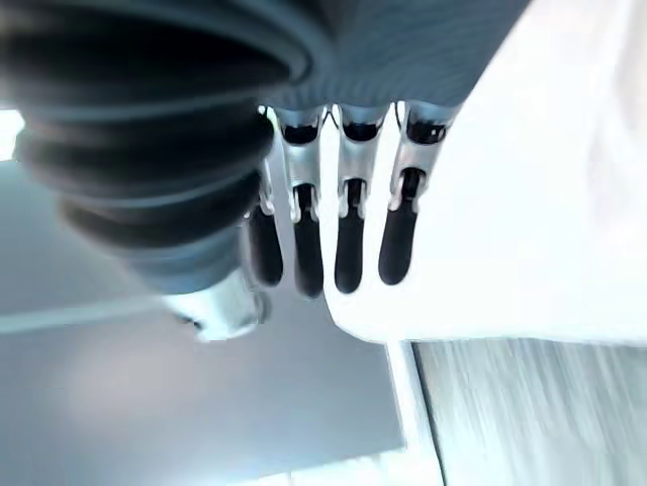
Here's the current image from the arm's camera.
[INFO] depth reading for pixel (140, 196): 7.0 cm
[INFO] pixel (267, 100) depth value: 7.8 cm
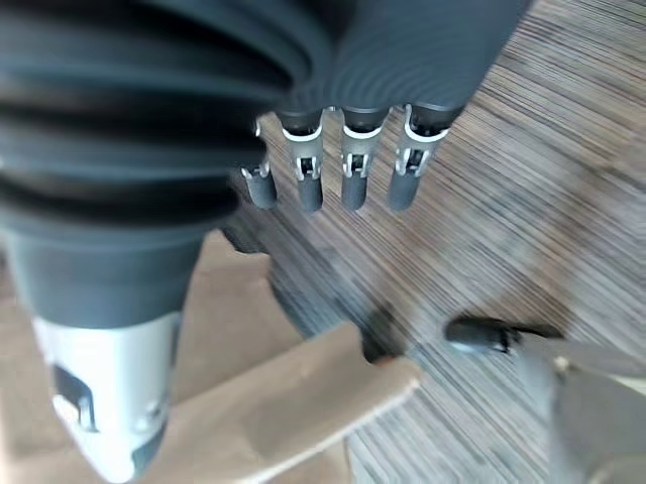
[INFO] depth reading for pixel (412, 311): 63.9 cm
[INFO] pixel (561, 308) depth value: 51.3 cm
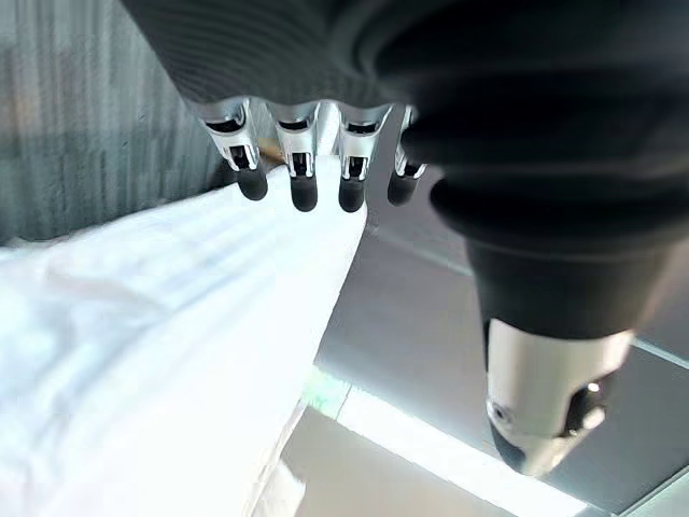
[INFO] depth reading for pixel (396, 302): 136.5 cm
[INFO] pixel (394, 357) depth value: 143.7 cm
